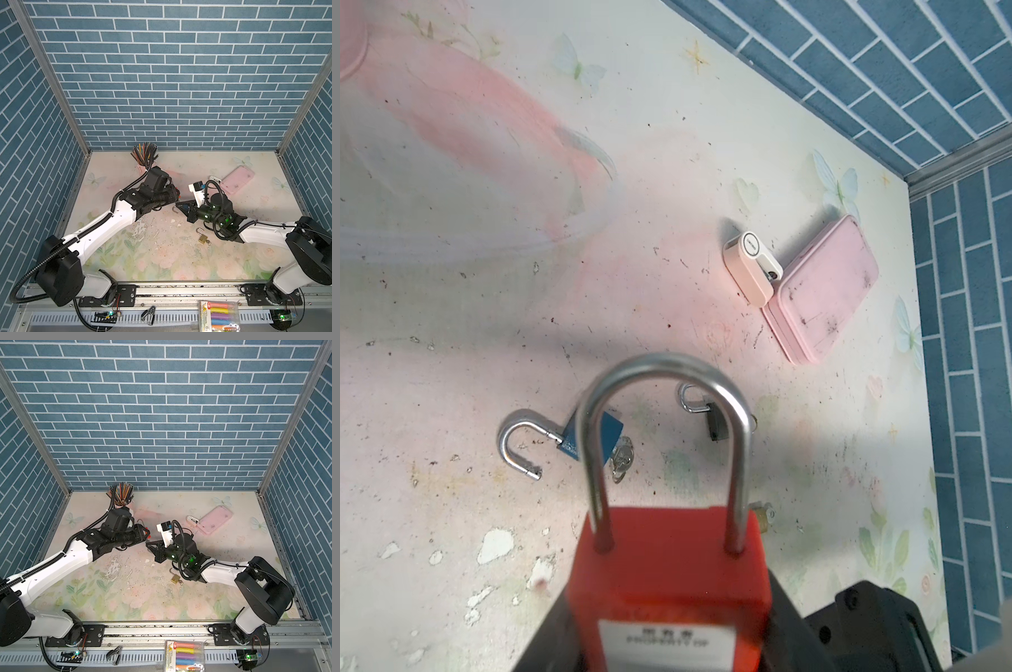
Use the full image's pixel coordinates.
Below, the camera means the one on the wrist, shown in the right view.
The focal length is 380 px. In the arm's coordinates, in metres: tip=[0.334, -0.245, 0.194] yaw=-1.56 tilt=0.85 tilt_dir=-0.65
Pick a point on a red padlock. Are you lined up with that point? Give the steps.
Red padlock: at (666, 575)
Where the gripper would land if lowered vertically: (663, 586)
Error right in the image ≈ -0.013 m
Error up in the image ≈ 0.009 m
Image right, in the arm's axes = (cos(yaw), sin(yaw)) = (cos(-1.56), sin(-1.56)) = (0.011, -1.000)
Image up, in the arm's axes = (-sin(yaw), cos(yaw)) = (1.000, 0.011)
Move = error right × image right + error up × image up = -0.013 × (0.011, -1.000) + 0.009 × (1.000, 0.011) = (0.009, 0.013) m
Goal = tip + move = (0.334, -0.245) + (0.009, 0.013) = (0.343, -0.232) m
Length of the move = √(0.009² + 0.013²) = 0.016 m
Lined up (within 0.02 m)? 0.016 < 0.02, so yes
